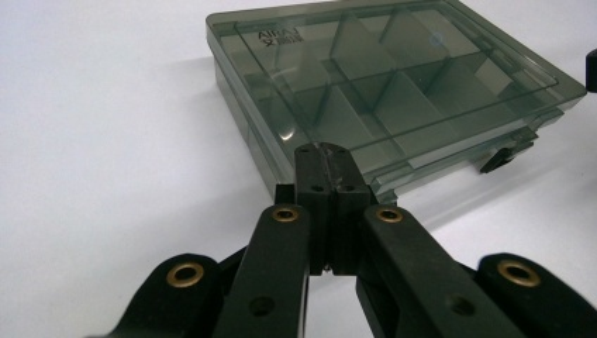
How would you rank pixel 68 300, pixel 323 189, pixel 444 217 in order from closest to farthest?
pixel 323 189
pixel 68 300
pixel 444 217

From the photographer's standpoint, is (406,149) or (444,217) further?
(444,217)

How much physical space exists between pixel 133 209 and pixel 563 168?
0.974ft

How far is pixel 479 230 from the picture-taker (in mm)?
187

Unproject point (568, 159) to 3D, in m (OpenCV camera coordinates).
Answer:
(0.210, -0.007, 0.236)

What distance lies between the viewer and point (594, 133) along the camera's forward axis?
0.261 metres

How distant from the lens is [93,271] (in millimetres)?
138

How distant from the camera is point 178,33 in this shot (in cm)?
23.4

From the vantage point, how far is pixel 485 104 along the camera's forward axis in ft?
0.636

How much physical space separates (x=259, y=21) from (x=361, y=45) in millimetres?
71

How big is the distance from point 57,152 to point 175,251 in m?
0.088

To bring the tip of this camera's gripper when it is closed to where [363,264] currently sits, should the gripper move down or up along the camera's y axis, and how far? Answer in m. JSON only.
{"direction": "down", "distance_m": 0.023}

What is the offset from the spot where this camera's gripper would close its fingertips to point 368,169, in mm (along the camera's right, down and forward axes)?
(20, -2, 21)

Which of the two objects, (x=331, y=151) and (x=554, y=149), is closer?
(x=331, y=151)

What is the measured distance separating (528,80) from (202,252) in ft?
0.789

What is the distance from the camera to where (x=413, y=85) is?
0.591 ft

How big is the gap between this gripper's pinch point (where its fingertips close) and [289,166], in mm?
16

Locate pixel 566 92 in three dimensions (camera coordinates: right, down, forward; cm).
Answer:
(17.0, -4.9, 19.3)

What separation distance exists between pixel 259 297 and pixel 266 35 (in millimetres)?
177

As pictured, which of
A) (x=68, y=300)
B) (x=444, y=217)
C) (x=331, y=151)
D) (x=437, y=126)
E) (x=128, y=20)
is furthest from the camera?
(x=128, y=20)

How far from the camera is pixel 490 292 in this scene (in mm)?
60

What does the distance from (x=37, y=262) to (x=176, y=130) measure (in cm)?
9.4

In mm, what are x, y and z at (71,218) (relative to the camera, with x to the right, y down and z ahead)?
(-112, 24, 149)

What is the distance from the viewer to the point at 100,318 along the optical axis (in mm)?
129

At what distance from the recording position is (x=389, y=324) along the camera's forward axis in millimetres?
67

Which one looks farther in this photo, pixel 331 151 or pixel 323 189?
pixel 331 151

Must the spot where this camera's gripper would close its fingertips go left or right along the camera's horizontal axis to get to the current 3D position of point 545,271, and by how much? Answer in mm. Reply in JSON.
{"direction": "right", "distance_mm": 40}
